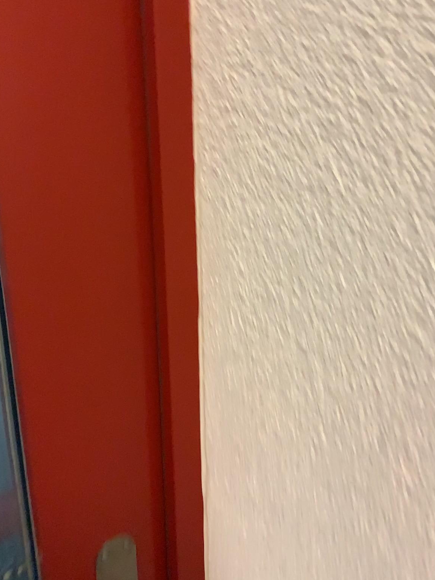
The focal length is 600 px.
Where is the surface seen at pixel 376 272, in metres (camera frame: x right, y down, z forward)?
(0.09, -0.01, 0.32)

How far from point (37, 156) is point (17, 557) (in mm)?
390

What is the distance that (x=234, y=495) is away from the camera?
0.50m

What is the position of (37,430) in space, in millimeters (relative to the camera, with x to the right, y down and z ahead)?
(-138, 107, 467)

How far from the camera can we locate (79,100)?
414 millimetres

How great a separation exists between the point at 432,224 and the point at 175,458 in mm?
339

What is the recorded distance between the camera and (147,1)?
0.40 m

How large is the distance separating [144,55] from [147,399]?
0.92ft

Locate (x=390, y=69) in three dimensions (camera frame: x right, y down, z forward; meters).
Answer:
(0.08, -0.11, 0.29)

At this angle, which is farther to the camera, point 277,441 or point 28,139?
point 277,441

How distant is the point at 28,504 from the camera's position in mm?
488

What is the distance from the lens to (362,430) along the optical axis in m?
0.36

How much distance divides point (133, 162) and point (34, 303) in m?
0.13

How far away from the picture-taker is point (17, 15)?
372mm

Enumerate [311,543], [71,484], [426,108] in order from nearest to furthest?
[426,108] < [311,543] < [71,484]

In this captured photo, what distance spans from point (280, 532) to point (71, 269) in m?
0.25

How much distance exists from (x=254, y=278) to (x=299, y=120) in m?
0.12

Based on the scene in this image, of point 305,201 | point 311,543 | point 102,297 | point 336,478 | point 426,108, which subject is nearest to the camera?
point 426,108

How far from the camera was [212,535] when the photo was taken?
0.54 metres

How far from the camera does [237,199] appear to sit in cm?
42

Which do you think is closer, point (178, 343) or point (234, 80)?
point (234, 80)

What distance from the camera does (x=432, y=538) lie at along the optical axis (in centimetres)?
33

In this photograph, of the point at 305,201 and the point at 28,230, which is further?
the point at 28,230
